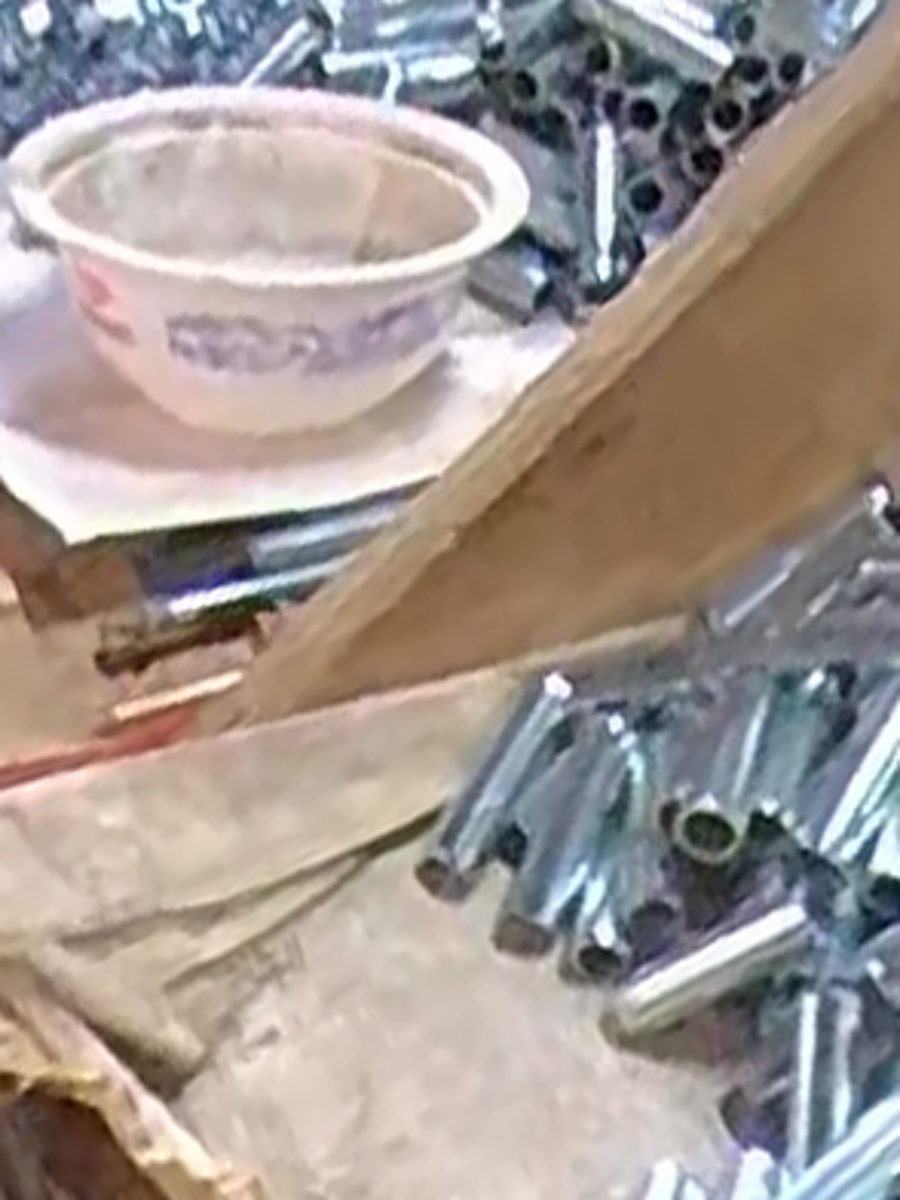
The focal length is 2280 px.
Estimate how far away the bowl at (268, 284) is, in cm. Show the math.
Endpoints: (11, 206), (528, 206)
True size ~ 12.3 cm
Apparent size = 528 - 11 = 517 px
Depth = focal length * true size / apparent size = 2280 * 12.3 / 517 = 54.2 cm
